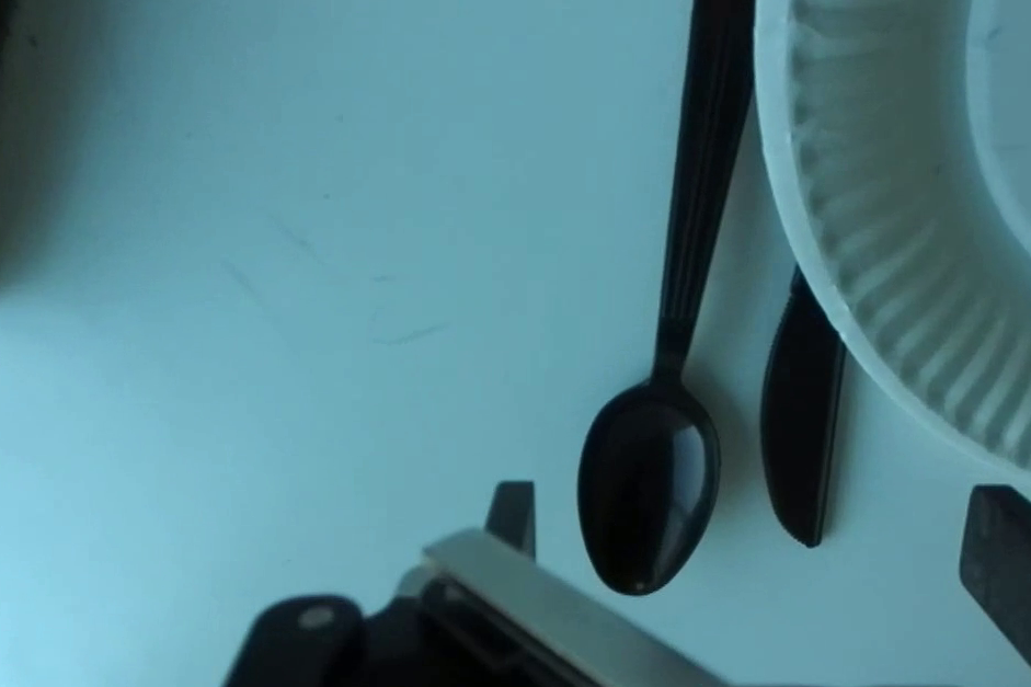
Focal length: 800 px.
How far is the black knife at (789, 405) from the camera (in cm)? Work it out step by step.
Actual size ≈ 2.0 cm
Opposite edges: (760, 402), (837, 411)
Apparent size = √((837 − 760)² + (411 − 402)²) = 78 px
Distance = focal length × actual size ÷ apparent size = 800 × 2.0 ÷ 78 = 20.5 cm
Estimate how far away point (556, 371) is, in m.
0.208
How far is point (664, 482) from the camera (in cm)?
20.7
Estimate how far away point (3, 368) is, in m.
0.223
